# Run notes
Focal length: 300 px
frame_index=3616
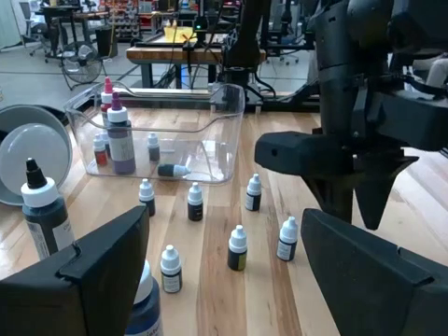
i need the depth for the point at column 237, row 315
Its depth is about 25.3 centimeters.

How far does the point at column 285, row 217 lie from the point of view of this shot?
37.9 centimeters or so.

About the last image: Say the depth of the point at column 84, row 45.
Its depth is about 471.0 centimeters.

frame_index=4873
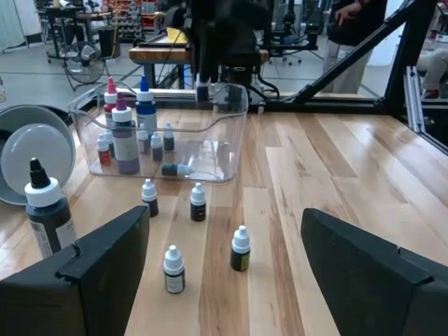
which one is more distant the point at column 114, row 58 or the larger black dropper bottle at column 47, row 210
The point at column 114, row 58 is further away.

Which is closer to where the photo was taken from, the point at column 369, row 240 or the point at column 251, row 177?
The point at column 369, row 240 is nearer the lens.

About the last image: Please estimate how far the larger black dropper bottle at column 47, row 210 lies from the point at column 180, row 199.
Best guess: 18.2 centimeters.

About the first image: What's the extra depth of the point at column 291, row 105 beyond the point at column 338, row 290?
About 67.1 centimeters.

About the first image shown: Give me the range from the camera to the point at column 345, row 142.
I'd say 25.6 centimeters.

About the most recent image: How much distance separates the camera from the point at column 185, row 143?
Depth: 40.7 centimeters.

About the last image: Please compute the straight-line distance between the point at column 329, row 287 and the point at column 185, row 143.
About 33.5 centimeters.

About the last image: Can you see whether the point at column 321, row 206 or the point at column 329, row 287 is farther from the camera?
It would be the point at column 321, row 206.

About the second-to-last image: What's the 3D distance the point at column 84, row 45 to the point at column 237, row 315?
roughly 542.1 centimeters

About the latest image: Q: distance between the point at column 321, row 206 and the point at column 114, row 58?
Approximately 499.9 centimeters.

